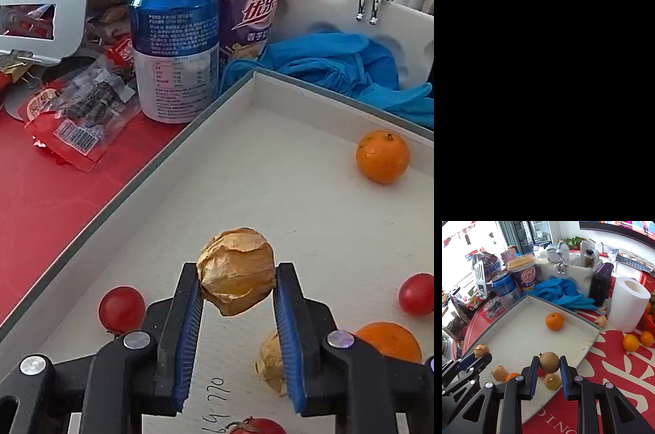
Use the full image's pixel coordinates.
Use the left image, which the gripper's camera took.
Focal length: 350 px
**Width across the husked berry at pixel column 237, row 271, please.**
About 2.4 centimeters

